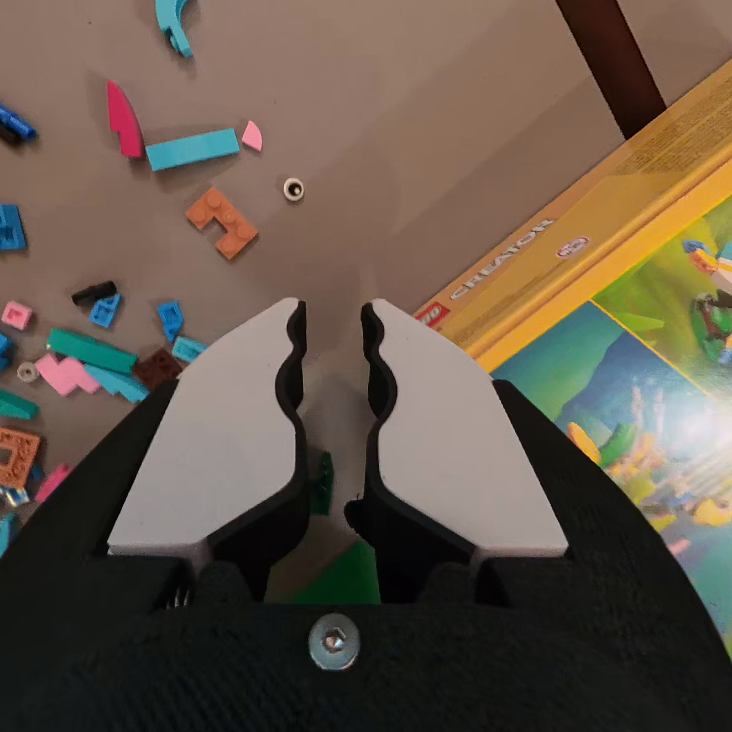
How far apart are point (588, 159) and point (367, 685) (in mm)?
211

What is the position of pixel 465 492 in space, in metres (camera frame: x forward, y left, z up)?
(0.074, -0.015, -0.020)

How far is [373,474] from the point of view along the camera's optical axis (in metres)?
0.076

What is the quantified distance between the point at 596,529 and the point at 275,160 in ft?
0.525

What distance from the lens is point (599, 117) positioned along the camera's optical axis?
0.610 ft

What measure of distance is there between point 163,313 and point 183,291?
12mm

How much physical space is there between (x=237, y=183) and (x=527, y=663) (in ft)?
0.562

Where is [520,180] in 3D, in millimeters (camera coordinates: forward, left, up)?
(190, -65, 80)

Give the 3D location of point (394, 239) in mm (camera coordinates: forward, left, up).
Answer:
(189, -11, 56)

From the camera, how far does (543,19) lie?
16.8 cm

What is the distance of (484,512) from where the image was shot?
0.235 ft

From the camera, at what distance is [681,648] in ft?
0.191

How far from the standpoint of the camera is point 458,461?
0.079 m

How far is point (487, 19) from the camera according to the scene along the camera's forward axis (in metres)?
0.164

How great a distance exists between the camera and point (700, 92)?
0.182 metres

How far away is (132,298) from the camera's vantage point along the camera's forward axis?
17.7 centimetres

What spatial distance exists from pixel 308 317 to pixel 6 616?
0.493 ft

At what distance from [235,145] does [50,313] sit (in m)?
0.102
